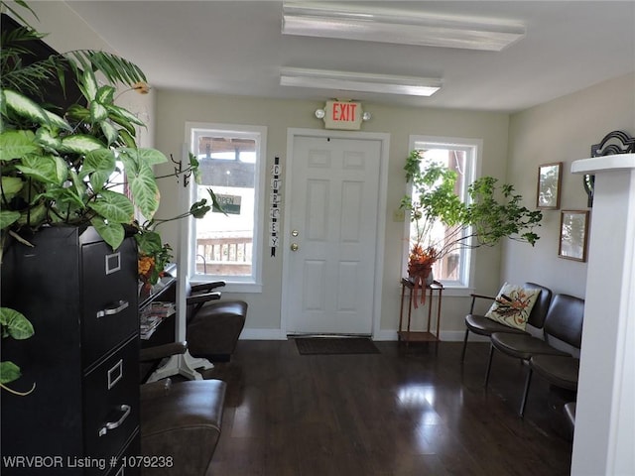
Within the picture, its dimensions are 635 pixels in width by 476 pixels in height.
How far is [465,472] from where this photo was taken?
2141mm

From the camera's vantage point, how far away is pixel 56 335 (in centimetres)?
104

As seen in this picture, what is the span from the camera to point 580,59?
2.67 m

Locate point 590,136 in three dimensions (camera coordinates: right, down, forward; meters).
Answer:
(2.14, -0.79, 3.17)

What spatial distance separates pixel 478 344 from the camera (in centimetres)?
426

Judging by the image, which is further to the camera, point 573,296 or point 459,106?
point 459,106

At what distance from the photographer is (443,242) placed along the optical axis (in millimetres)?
4281

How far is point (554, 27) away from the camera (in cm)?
222

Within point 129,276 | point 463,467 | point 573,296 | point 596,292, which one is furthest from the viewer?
point 573,296

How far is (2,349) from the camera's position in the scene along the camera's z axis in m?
1.02

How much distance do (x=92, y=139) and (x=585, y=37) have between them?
104 inches

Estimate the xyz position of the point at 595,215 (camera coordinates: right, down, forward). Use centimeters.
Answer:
(61, -5, 89)

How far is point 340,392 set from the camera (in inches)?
119

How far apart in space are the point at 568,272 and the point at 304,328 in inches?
96.7

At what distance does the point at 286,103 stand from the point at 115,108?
301cm

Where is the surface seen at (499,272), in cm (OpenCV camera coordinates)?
(195, 37, 434)

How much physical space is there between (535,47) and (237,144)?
2631 mm

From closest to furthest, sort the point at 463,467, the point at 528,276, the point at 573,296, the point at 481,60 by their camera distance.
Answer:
the point at 463,467 → the point at 481,60 → the point at 573,296 → the point at 528,276

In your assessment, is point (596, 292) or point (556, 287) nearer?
point (596, 292)

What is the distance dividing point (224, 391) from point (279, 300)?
2050 mm

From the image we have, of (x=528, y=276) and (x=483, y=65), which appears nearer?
(x=483, y=65)

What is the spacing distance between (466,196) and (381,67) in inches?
74.7

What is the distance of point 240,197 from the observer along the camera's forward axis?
4043 millimetres
